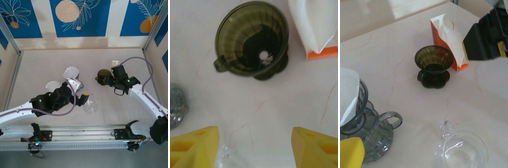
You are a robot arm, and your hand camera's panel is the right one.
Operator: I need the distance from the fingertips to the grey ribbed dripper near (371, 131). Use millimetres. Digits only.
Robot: 221
